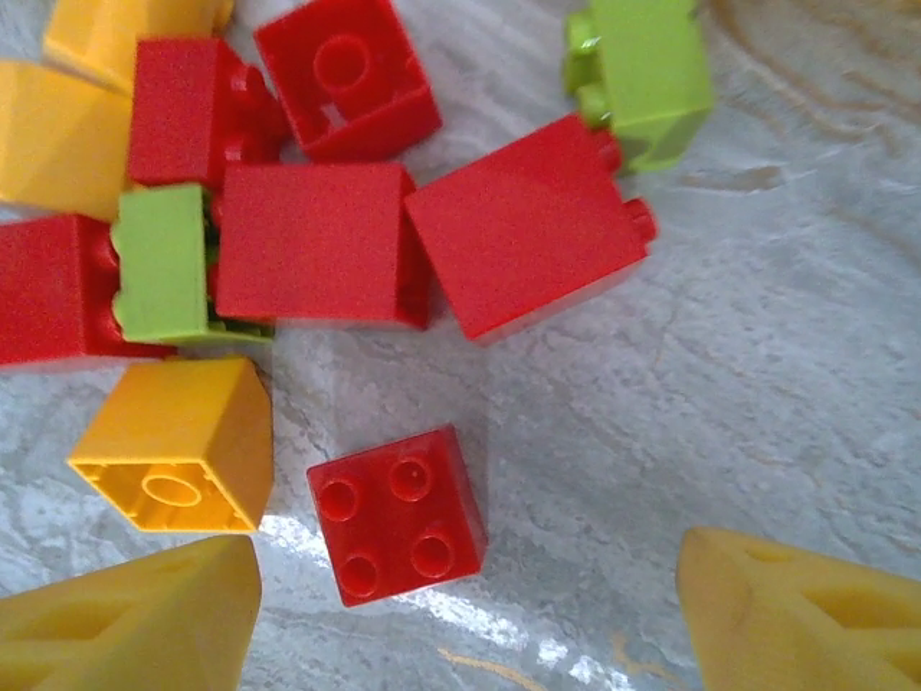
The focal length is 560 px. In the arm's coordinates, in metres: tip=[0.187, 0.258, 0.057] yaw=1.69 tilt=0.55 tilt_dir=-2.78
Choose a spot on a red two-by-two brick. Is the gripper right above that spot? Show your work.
Red two-by-two brick: at (396, 514)
Spot straight below the gripper: (490, 515)
Error right in the picture: about -0.019 m
Error up in the picture: about 0.002 m
Picture right, in the arm's axes = (cos(yaw), sin(yaw)) = (cos(1.69), sin(1.69)) = (-0.119, 0.993)
Picture up, in the arm's axes = (-sin(yaw), cos(yaw)) = (-0.993, -0.119)
Move = error right * picture right + error up * picture up = -0.019 * (-0.119, 0.993) + 0.002 * (-0.993, -0.119) = (0.000, -0.019) m
New position = tip + move = (0.187, 0.258) + (0.000, -0.019) = (0.187, 0.239) m
Distance to move = sqrt(0.000^2 + (-0.019)^2) = 0.019 m
Lined up (within 0.02 m)? 0.019 < 0.02, so yes
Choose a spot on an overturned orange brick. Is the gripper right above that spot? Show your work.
Overturned orange brick: at (173, 446)
Spot straight below the gripper: (490, 515)
Error right in the picture: about -0.063 m
Error up in the picture: about 0.018 m
Picture right, in the arm's axes = (cos(yaw), sin(yaw)) = (cos(1.69), sin(1.69)) = (-0.119, 0.993)
Picture up, in the arm's axes = (-sin(yaw), cos(yaw)) = (-0.993, -0.119)
Move = error right * picture right + error up * picture up = -0.063 * (-0.119, 0.993) + 0.018 * (-0.993, -0.119) = (-0.010, -0.065) m
New position = tip + move = (0.187, 0.258) + (-0.010, -0.065) = (0.177, 0.193) m
Distance to move = sqrt((-0.010)^2 + (-0.065)^2) = 0.066 m
Lined up (within 0.02 m)? 0.066 >= 0.02, so no
